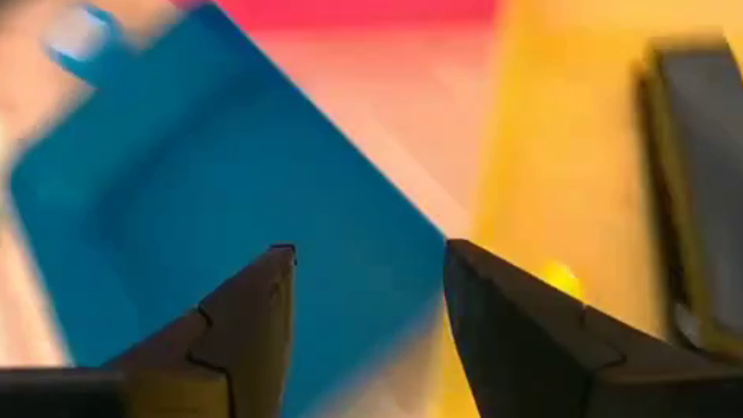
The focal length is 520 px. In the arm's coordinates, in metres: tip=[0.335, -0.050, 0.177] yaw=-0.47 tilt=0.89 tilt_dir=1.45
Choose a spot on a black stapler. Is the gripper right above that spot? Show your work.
Black stapler: pixel (721, 209)
Where the gripper would land: (475, 358)
Offset right in the picture ≈ 0.104 m
Offset up in the picture ≈ 0.043 m
Picture right, in the arm's axes = (cos(yaw), sin(yaw)) = (cos(-0.47), sin(-0.47)) = (0.892, -0.453)
Picture up, in the arm's axes = (-sin(yaw), cos(yaw)) = (0.453, 0.892)
Move = offset right × picture right + offset up × picture up = 0.104 × (0.892, -0.453) + 0.043 × (0.453, 0.892) = (0.112, -0.009) m
Goal = tip + move = (0.335, -0.050) + (0.112, -0.009) = (0.447, -0.059) m
Length of the move = √(0.112² + (-0.009)²) = 0.112 m
Lined up (within 0.02 m)? 0.112 ≥ 0.02, so no
